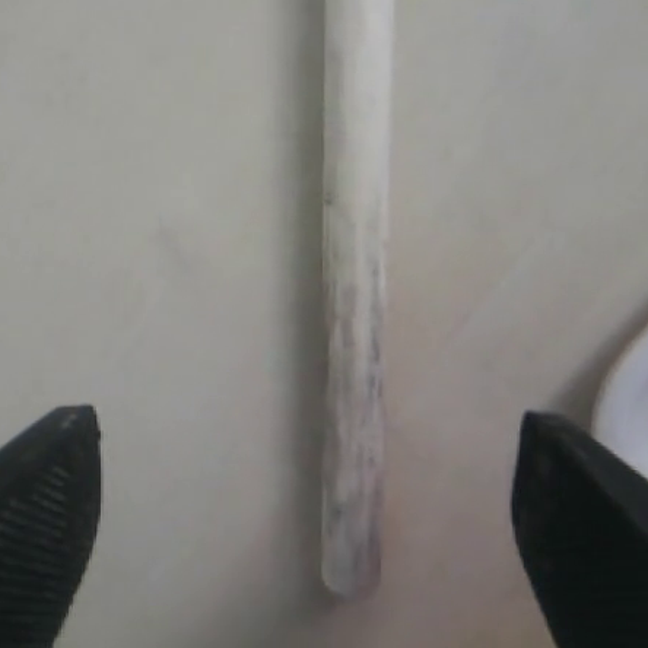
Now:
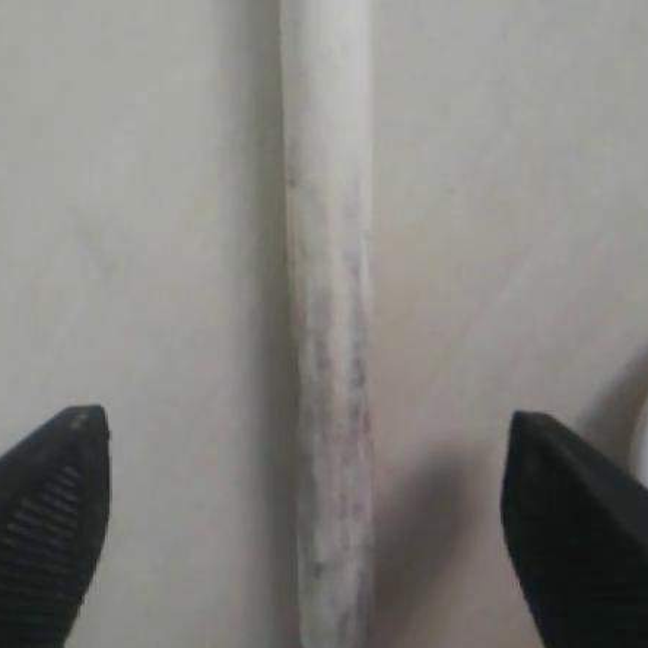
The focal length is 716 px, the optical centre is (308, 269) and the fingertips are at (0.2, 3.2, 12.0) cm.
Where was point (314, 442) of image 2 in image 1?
[339, 406]
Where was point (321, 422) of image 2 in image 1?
[345, 389]
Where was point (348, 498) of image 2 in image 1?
[364, 452]
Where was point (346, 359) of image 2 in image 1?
[366, 340]
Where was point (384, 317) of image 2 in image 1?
[396, 308]
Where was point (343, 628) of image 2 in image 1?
[357, 564]
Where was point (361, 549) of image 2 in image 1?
[373, 495]
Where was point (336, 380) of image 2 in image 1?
[357, 356]
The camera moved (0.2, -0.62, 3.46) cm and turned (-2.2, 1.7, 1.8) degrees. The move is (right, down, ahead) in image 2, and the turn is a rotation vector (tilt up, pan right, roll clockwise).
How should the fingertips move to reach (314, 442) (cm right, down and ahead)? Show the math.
Same point in image 1: (339, 406)
Lens distortion: small
Without the rotation = (339, 406) rotated by (2.2, -1.7, -1.8) degrees = (321, 377)
Disparity in y = 377 - 442 = -65 px
Pixels from centre = 377 - 269 = 108 px
Depth = (focal length * move down - pixels from centre * move ahead) / disparity = (716 * (-0.62) - 108 * 3.46) / (-65) = (-443.92 - 373.68) / (-65) = -817.6 / (-65) = 12.6 cm
Right of the camera = (x - centre x) * depth / focal length = (314 - 308) * 12.6 / 716 = 0.1 cm
Down from the camera = (y - centre y) * depth / focal length = (442 - 269) * 12.6 / 716 = 3.0 cm
Offset = (right, down, depth) - fingertips = (0.1, 3.0, 12.6) - (0.2, 3.2, 12.0) = (-0.1, -0.2, 0.6) cm
If I closed now, would that point be between the fingertips? maybe
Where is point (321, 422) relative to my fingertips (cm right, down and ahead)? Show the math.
Same point in image 1: (345, 389)
Lens distortion: small
Without the rotation = (345, 389) rotated by (2.2, -1.7, -1.8) degrees = (327, 360)
Disparity in y = 360 - 422 = -62 px
Pixels from centre = 360 - 269 = 91 px
Depth = (focal length * move down - pixels from centre * move ahead) / disparity = (716 * (-0.62) - 91 * 3.46) / (-62) = (-443.92 - 314.86) / (-62) = -758.78 / (-62) = 12.2 cm
Right of the camera = (x - centre x) * depth / focal length = (321 - 308) * 12.2 / 716 = 0.2 cm
Down from the camera = (y - centre y) * depth / focal length = (422 - 269) * 12.2 / 716 = 2.6 cm
Offset = (right, down, depth) - fingertips = (0.2, 2.6, 12.2) - (0.2, 3.2, 12.0) = (0.0, -0.6, 0.2) cm
If I closed now, would that point be between the fingertips? yes
